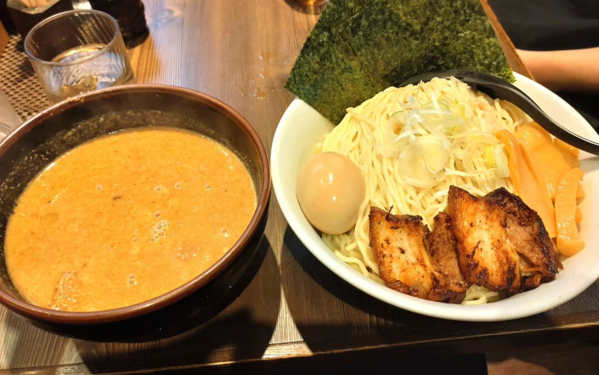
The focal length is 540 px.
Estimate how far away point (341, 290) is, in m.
0.329
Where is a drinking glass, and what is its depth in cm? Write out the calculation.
Location: (79, 53)
Edge pixels: (25, 50), (126, 56)
Apparent size = √((126 - 25)² + (56 - 50)²) = 101 px
Physical size ≈ 8.2 cm
Depth = focal length · physical size / apparent size = 540 · 8.2 / 101 = 43.8 cm
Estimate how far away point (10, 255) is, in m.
0.297
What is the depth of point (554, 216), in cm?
33.7
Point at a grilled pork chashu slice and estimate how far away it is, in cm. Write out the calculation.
Location: (483, 241)
Edge pixels: (455, 186), (508, 293)
Apparent size = √((508 - 455)² + (293 - 186)²) = 119 px
Physical size ≈ 6.9 cm
Depth = focal length · physical size / apparent size = 540 · 6.9 / 119 = 31.3 cm
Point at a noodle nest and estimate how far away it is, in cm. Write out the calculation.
Location: (419, 157)
Edge pixels: (330, 249), (480, 92)
Apparent size = √((480 - 330)² + (249 - 92)²) = 217 px
Physical size ≈ 14.9 cm
Depth = focal length · physical size / apparent size = 540 · 14.9 / 217 = 37.1 cm
